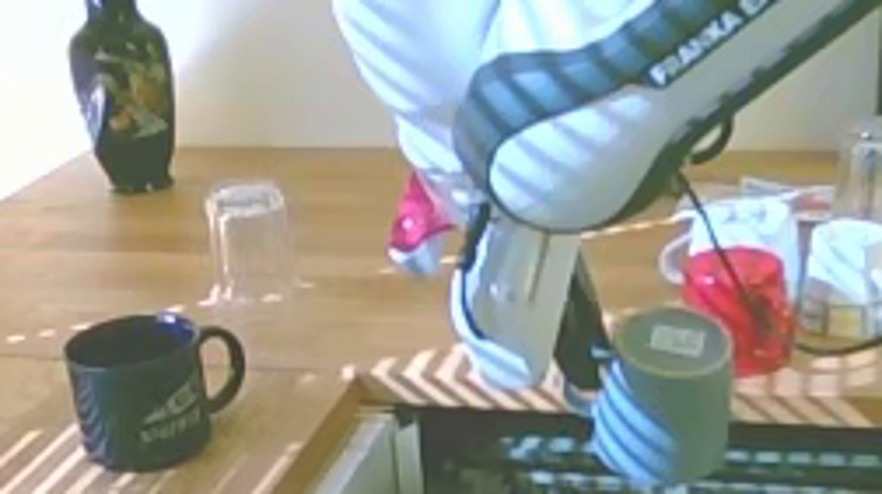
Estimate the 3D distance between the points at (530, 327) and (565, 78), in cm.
21.5
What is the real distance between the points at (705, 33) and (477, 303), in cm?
23.4
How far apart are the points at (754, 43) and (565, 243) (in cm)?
28.3
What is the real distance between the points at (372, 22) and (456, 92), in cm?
5.7
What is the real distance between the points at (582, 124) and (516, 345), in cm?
19.3
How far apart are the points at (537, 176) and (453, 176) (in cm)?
14.0
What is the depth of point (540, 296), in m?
0.799
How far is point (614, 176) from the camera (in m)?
0.617
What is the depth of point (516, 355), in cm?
77.2
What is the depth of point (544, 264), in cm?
80.7
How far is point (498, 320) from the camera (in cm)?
75.7
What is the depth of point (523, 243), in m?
0.782
